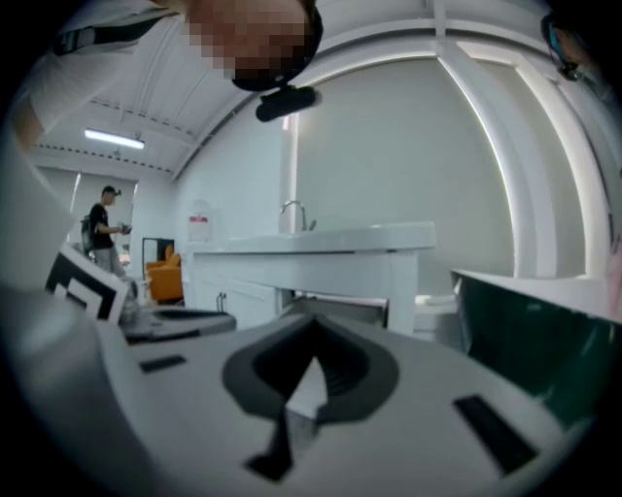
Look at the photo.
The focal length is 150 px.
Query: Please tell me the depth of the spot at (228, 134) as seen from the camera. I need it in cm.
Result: 150.9
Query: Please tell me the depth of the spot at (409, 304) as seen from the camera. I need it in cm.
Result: 23.6
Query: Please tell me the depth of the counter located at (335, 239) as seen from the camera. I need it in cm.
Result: 29.6
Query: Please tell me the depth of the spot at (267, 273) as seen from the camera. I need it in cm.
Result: 39.9
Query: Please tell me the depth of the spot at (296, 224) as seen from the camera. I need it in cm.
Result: 113.1
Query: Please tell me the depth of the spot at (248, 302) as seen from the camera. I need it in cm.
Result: 44.3
